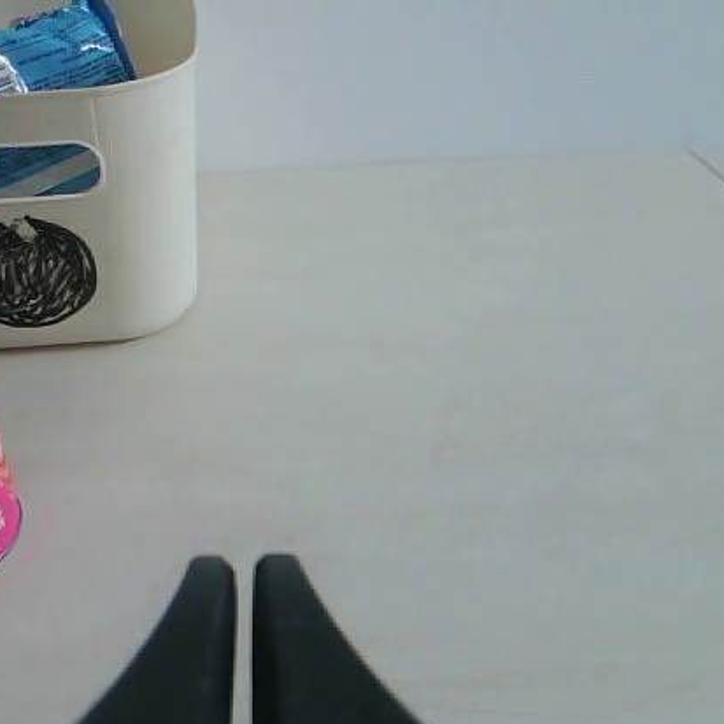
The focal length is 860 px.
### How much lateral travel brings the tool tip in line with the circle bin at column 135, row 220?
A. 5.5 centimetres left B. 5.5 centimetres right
A.

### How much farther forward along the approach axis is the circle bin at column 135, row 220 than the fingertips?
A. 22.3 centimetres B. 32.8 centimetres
B.

